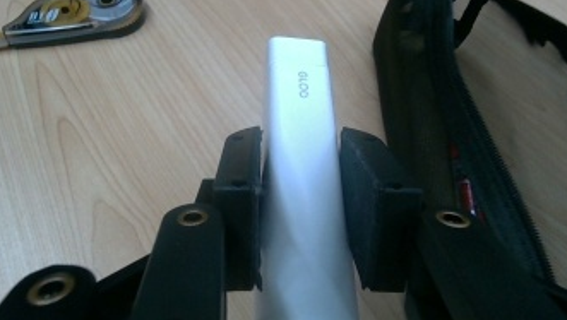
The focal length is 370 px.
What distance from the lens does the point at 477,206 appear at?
13.5 centimetres

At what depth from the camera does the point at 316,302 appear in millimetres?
83

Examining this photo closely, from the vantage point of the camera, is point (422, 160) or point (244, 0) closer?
point (422, 160)

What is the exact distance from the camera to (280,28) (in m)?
0.27

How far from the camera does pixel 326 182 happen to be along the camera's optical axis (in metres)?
0.10

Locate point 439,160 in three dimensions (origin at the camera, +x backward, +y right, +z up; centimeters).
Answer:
(-15.2, 6.2, 0.0)

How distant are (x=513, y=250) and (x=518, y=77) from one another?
21.5cm

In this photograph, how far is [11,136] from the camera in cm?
19.3

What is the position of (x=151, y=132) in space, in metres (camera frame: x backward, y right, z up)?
(-0.209, -0.076, 0.016)

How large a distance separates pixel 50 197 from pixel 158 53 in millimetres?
113

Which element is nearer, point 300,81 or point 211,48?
point 300,81

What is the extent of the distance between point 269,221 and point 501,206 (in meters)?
0.09

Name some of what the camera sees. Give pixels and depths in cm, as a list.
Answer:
- pencil case (453, 98): 14.9 cm
- white glue stick (298, 187): 9.6 cm
- tape roller (72, 12): 23.0 cm

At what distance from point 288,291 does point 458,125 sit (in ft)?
0.32

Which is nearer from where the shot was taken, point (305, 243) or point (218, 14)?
point (305, 243)

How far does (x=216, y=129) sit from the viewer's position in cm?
21.7

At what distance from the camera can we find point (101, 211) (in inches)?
7.11

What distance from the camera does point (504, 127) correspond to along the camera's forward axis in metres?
0.25
